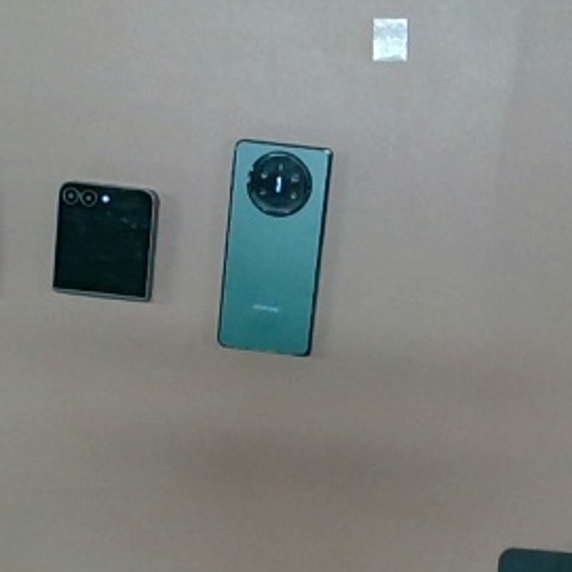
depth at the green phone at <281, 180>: 23.5 inches
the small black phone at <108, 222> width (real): 2.9 inches
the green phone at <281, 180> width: 2.8 inches
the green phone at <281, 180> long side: 6.1 inches
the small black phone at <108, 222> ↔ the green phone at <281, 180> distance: 5.2 inches
